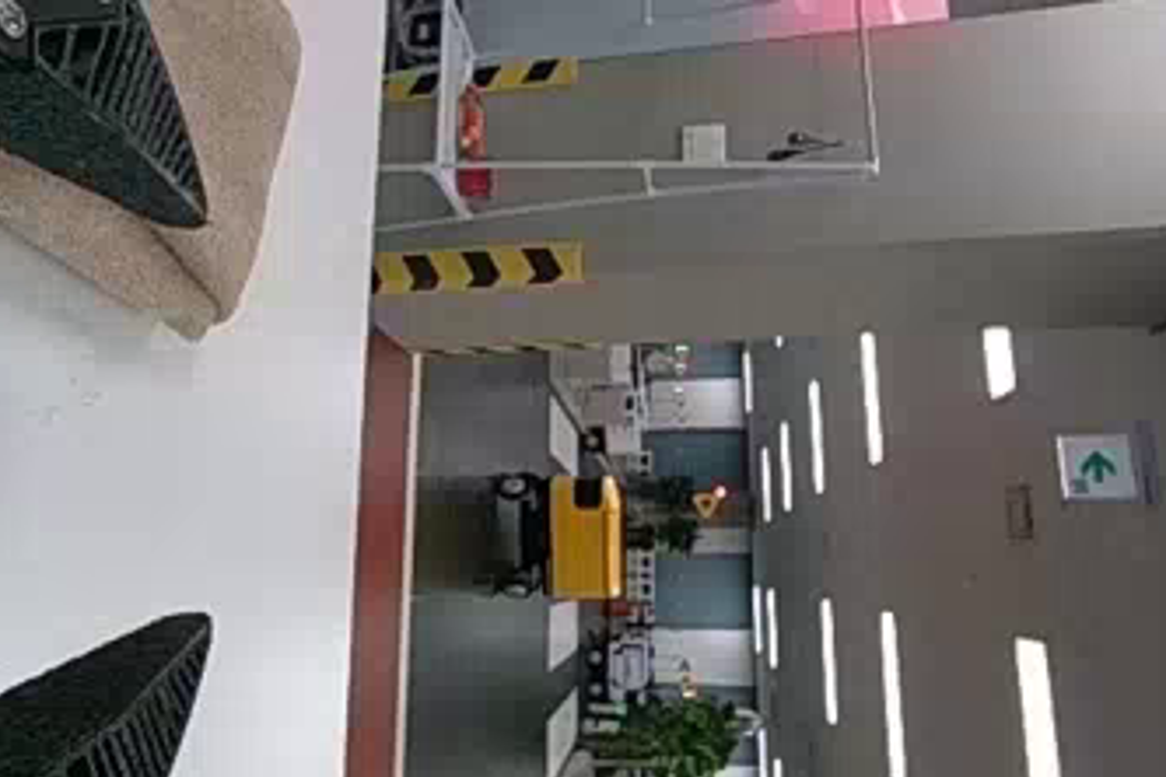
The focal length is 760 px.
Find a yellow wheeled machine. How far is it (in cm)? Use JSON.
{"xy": [558, 516], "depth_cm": 451.7}
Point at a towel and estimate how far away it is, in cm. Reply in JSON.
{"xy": [169, 271], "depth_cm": 32.2}
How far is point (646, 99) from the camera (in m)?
2.30
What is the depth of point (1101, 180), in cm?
196.3
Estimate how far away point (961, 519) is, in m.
4.37
